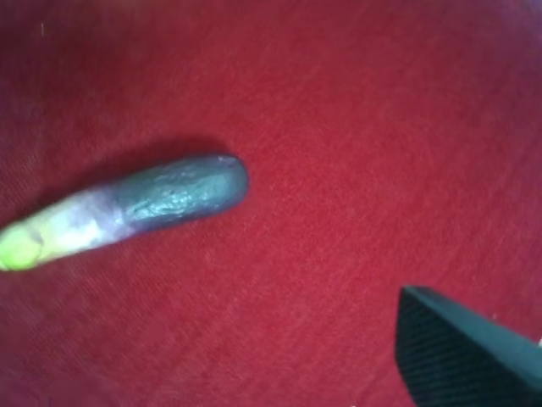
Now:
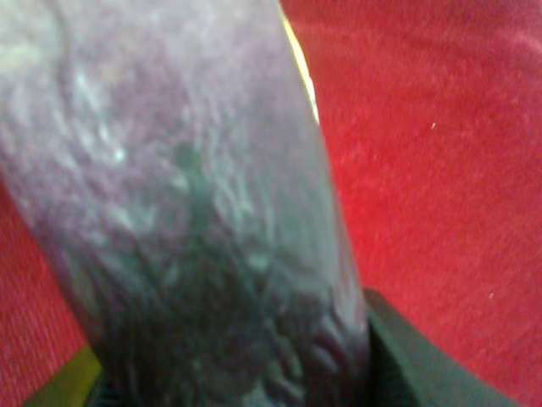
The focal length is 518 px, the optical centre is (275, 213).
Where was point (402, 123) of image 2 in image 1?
out of view
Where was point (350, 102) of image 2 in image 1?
out of view
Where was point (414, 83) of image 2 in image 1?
out of view
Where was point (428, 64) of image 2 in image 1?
out of view
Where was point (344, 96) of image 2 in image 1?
out of view
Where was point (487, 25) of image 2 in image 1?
out of view
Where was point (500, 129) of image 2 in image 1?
out of view
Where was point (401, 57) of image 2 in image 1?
out of view
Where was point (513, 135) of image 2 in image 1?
out of view
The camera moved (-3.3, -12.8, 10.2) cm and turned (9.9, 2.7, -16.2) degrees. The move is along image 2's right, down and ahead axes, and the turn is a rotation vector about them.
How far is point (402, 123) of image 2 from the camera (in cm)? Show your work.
Same point in image 1: out of view, so can't triangulate
Estimated depth ≈ 29.8 cm
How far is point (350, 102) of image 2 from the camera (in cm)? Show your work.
Same point in image 1: out of view, so can't triangulate
Estimated depth ≈ 28.6 cm
